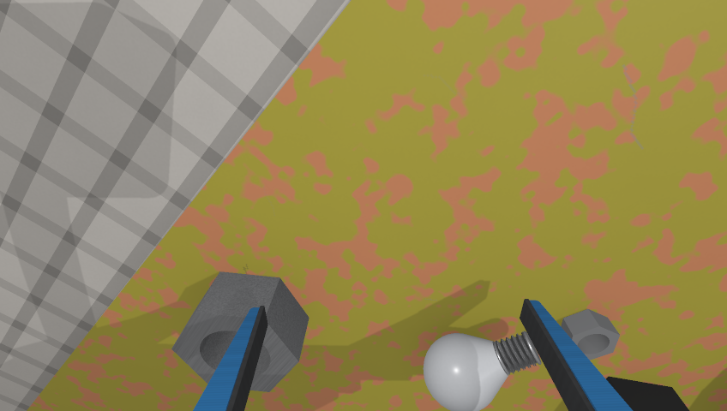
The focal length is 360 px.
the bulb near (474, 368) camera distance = 12.3 cm.
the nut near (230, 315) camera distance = 11.7 cm.
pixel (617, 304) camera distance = 13.3 cm.
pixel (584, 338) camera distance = 14.0 cm.
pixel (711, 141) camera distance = 10.2 cm.
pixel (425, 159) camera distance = 10.9 cm.
